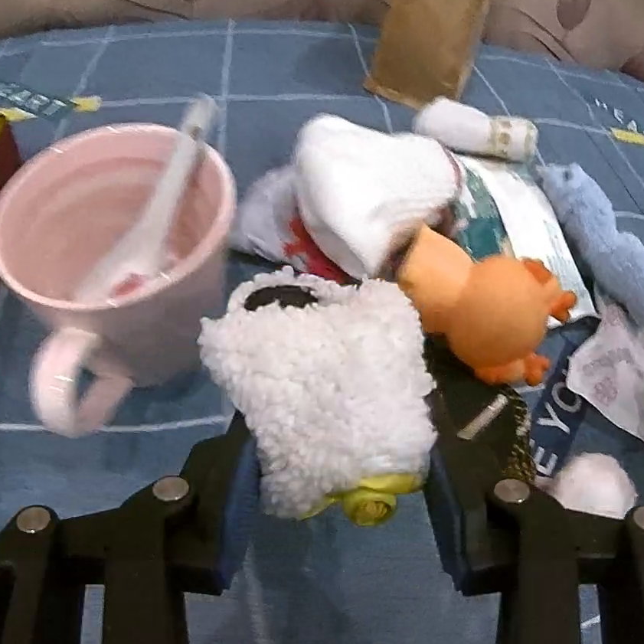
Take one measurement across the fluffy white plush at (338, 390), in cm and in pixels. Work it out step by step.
Physical size ≈ 4.4 cm
Opposite edges: (249, 429), (424, 353)
Size in the image = √((424 − 249)² + (429 − 353)²) = 191 px
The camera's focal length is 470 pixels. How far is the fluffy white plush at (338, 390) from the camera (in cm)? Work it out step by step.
Depth = focal length × physical size / size in the image = 470 × 4.4 / 191 = 10.8 cm
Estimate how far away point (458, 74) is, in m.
0.336
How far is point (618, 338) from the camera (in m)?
0.222
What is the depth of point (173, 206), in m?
0.184
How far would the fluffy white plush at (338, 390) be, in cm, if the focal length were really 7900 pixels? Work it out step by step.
Depth = focal length × physical size / size in the image = 7900 × 4.4 / 191 = 182.0 cm
